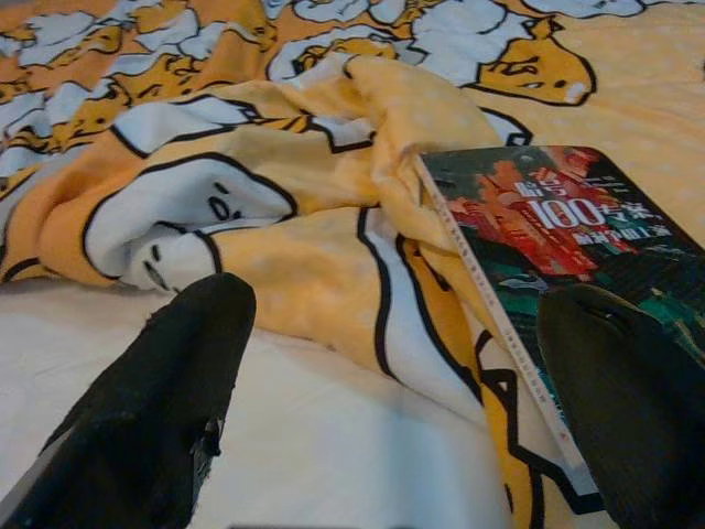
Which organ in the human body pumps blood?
The heart
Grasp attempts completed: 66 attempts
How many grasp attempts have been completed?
66 attempts
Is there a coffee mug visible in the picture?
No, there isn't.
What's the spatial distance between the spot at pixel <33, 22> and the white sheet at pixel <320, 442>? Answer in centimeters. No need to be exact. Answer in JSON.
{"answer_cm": 90}
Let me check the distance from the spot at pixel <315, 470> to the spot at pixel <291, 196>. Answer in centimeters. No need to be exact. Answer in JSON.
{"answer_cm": 17}
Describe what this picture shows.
Two dark gripper fingers reach over a white surface with a rumpled orange, yellow and white cartoon-patterned blanket and a book lying on it.
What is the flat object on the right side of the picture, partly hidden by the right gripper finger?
It is a book with a dark green and red cover.
